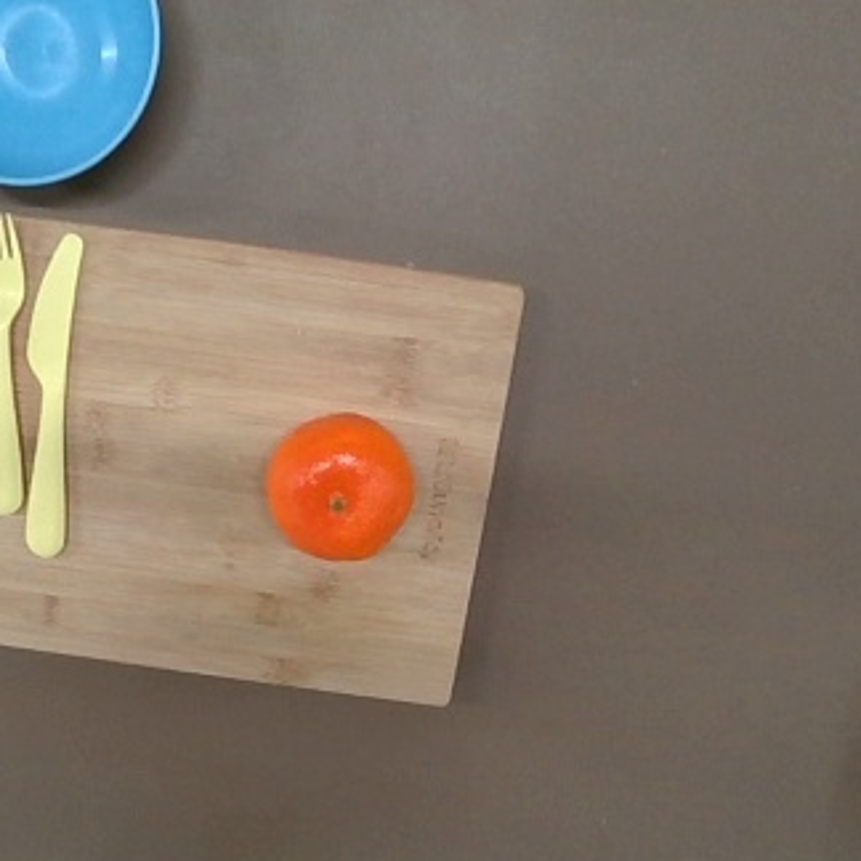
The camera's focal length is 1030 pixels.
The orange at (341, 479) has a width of 73 millimetres.
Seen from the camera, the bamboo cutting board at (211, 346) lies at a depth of 547 millimetres.
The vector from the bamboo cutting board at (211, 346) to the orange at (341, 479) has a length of 108 millimetres.
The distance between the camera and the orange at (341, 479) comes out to 505 millimetres.
